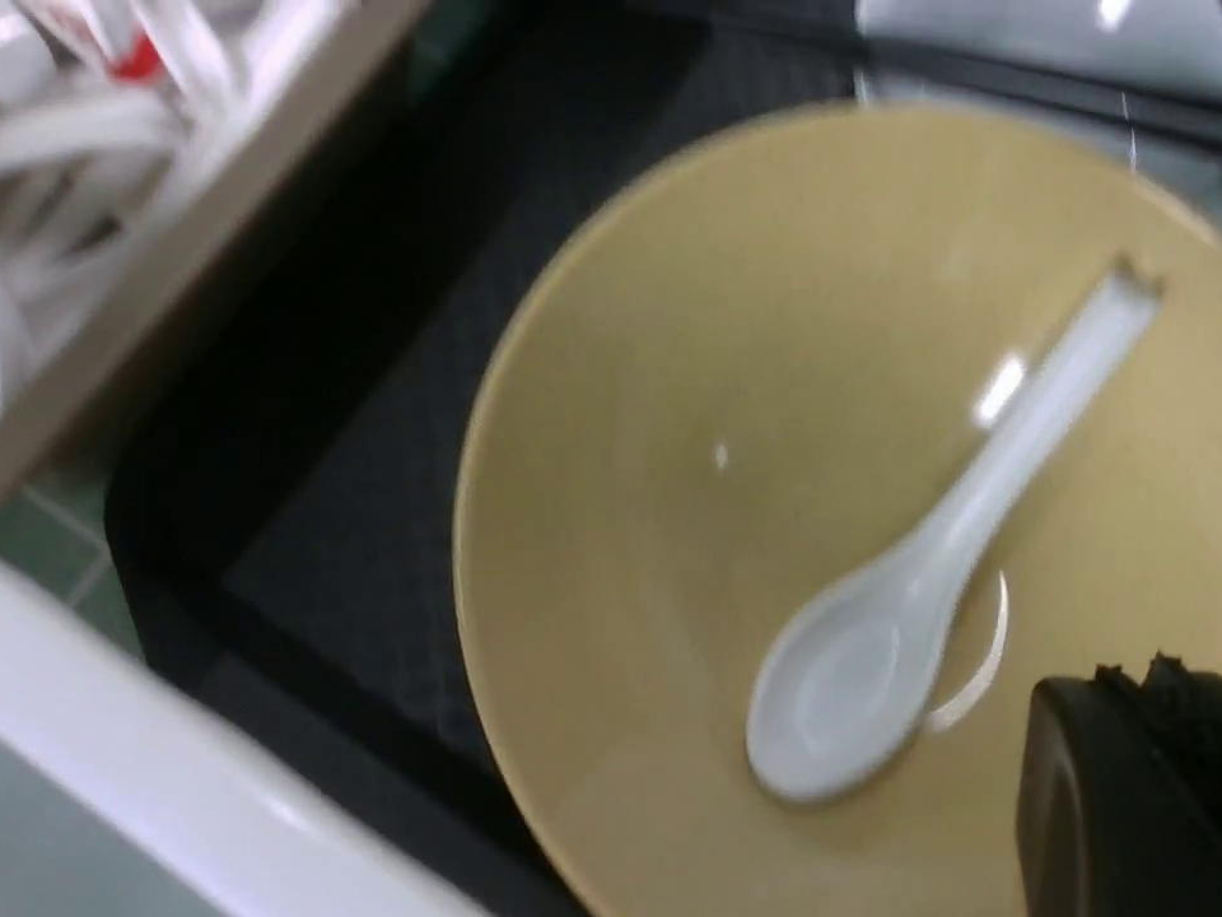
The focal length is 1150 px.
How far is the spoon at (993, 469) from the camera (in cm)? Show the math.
True span ≈ 17.4 cm
Endpoints: (771, 791), (1133, 268)
Span in pixels = √((1133 − 771)² + (791 − 268)²) = 636 px
Distance from the camera = focal length × true span ÷ span in pixels = 1150 × 17.4 ÷ 636 = 31.5 cm
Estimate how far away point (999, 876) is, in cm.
30.2
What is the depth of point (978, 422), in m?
0.345
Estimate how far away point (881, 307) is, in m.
0.337
